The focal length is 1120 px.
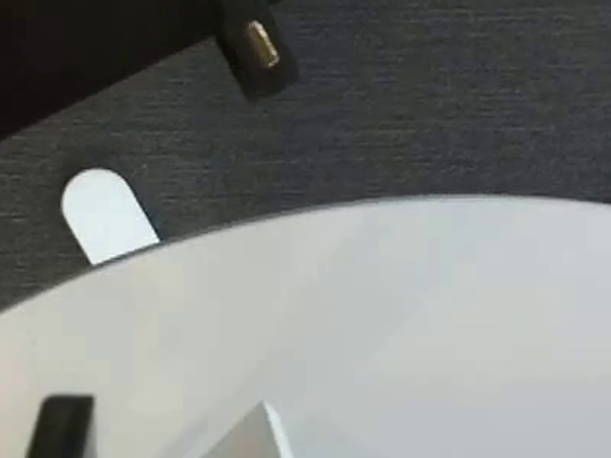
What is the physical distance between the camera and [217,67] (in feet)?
4.329

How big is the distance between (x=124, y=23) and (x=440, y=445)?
0.854ft

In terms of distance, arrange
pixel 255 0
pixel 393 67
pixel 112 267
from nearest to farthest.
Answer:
pixel 255 0 < pixel 112 267 < pixel 393 67

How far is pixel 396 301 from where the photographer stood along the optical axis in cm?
55.7

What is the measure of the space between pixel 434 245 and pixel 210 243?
10.9cm

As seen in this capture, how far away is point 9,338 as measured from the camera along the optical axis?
0.542 metres

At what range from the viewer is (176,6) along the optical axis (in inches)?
18.84

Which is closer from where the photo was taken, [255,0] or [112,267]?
[255,0]

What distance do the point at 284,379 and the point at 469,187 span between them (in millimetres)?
860

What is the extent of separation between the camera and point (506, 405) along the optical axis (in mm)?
569

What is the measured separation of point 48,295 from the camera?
1.777ft

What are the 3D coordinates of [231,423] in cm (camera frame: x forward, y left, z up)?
(55.9, 3.8, -9.8)

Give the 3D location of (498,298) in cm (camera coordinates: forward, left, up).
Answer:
(56.2, -9.3, -3.5)

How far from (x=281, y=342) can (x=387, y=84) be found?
2.732 ft

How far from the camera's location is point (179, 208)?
4.400 feet

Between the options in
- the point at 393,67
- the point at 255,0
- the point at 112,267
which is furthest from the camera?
the point at 393,67

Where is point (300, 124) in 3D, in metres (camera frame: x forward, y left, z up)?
(1.343, 0.009, 0.123)

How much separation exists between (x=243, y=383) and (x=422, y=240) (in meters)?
0.113

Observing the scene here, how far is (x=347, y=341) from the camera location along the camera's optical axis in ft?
1.829

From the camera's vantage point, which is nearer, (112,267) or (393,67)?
(112,267)

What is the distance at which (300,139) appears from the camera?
134.5 centimetres

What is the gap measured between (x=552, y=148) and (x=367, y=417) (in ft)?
2.918

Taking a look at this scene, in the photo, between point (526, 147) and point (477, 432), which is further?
point (526, 147)
